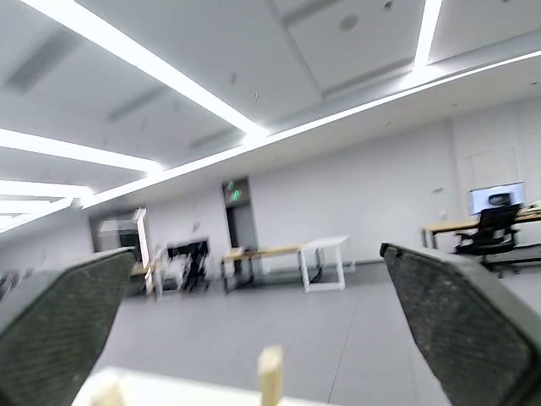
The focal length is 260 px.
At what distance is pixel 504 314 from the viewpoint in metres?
0.05

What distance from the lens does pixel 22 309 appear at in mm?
49

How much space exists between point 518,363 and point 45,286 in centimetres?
9.6

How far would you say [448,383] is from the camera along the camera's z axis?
6.5 cm

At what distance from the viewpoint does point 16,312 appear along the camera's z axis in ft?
0.16

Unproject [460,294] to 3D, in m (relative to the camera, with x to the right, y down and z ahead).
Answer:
(0.045, 0.017, 0.060)

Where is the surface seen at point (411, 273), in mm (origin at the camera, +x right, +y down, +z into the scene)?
(44, 15, 77)

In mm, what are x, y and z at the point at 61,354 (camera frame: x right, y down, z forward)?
(-45, 29, 55)

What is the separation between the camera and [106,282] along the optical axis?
0.240ft

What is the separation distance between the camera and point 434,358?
0.225 feet

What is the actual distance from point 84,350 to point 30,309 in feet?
0.07

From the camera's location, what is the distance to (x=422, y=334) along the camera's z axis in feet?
0.24

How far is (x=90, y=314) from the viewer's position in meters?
0.07

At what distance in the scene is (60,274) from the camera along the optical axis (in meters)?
0.06

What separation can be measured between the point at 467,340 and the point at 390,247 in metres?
0.04
